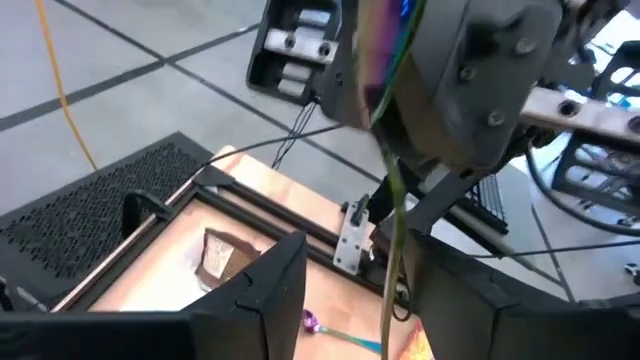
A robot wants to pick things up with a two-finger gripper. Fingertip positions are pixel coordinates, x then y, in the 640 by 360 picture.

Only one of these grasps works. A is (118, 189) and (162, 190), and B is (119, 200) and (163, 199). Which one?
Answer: B

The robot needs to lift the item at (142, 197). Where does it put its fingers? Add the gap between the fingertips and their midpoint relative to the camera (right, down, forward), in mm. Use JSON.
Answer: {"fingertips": [[139, 215], [160, 194]], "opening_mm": 52, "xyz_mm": [-274, 35, 512]}

